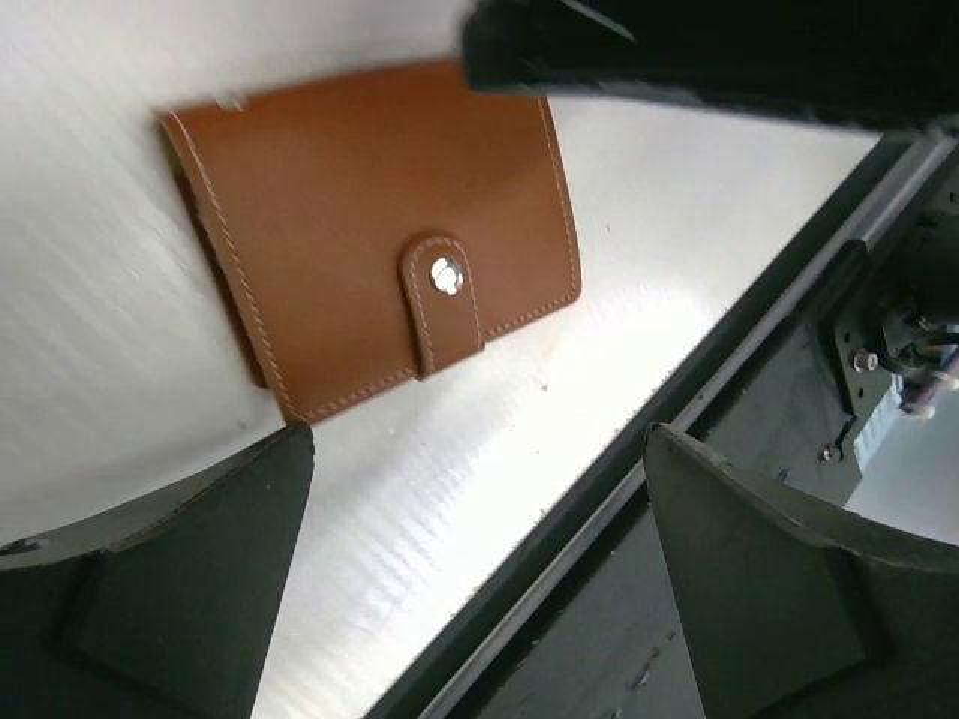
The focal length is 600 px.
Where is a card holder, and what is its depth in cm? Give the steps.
Position in the image: (384, 210)
Endpoints: (339, 77), (455, 363)
Size in the image = √((455 − 339)² + (363 − 77)²) = 309 px
Real size ≈ 8.0 cm
Distance from the camera = focal length × real size ÷ size in the image = 600 × 8.0 ÷ 309 = 15.5 cm
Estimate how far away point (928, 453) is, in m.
0.41
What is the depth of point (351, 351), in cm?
15.5
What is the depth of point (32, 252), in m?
0.13
